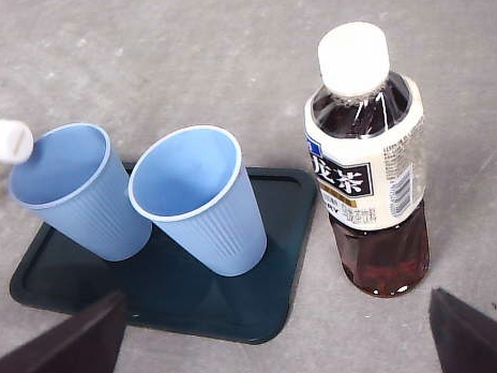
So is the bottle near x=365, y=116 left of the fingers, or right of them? Right
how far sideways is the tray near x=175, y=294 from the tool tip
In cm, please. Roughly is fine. 8 centimeters to the left
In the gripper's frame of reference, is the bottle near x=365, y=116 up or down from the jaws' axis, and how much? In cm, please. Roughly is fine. 2 centimeters up
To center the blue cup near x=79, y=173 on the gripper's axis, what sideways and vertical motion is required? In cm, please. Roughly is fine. 17 centimeters to the left, 6 centimeters down
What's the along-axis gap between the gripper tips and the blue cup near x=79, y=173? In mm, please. 282 millimeters
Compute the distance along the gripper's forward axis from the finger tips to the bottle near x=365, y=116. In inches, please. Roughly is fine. 5 inches
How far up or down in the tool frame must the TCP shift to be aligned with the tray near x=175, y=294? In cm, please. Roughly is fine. 15 centimeters down
